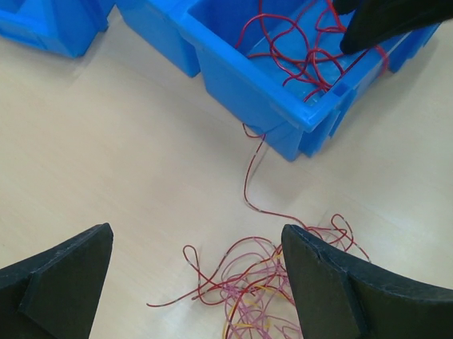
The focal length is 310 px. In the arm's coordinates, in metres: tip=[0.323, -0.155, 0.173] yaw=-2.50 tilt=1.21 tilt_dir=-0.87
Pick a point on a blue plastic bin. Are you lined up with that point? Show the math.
Blue plastic bin: at (61, 27)
Spot straight below the gripper: (228, 264)
Gap right in the picture ≈ -0.164 m
Gap up in the picture ≈ 0.242 m
Picture right, in the arm's axes = (cos(yaw), sin(yaw)) = (cos(-2.50), sin(-2.50)) = (-0.801, -0.598)
Picture up, in the arm's axes = (-sin(yaw), cos(yaw)) = (0.598, -0.801)
Move = gap right × picture right + gap up × picture up = -0.164 × (-0.801, -0.598) + 0.242 × (0.598, -0.801) = (0.276, -0.096) m
Target = tip + move = (0.323, -0.155) + (0.276, -0.096) = (0.599, -0.251) m
Distance to move = √(0.276² + (-0.096)²) = 0.292 m
Lined up (within 0.02 m)? 0.292 ≥ 0.02, so no
